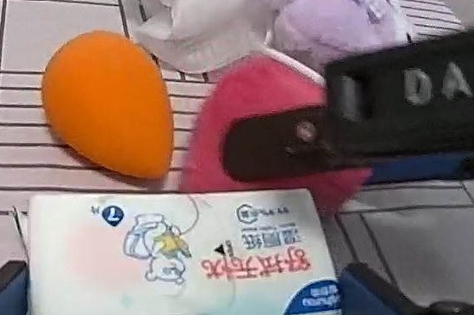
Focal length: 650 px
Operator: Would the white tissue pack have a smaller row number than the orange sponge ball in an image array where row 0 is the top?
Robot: no
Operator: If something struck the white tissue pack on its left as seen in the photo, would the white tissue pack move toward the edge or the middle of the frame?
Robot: the middle
